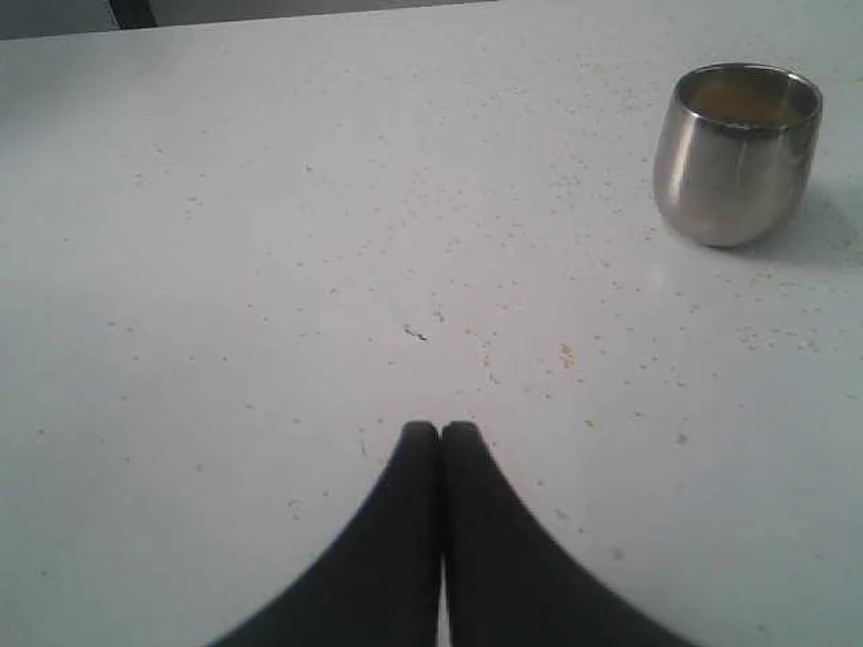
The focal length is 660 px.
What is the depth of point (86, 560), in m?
0.26
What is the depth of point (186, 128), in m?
0.52
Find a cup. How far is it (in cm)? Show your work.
Position in the image: (735, 151)
Edges: (712, 246), (757, 64)
Span in the image = √((757 − 712)² + (246 − 64)²) = 187 px
Actual span ≈ 9.4 cm
Depth = focal length × actual span / span in the image = 660 × 9.4 / 187 = 33.2 cm
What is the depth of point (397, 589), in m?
0.07
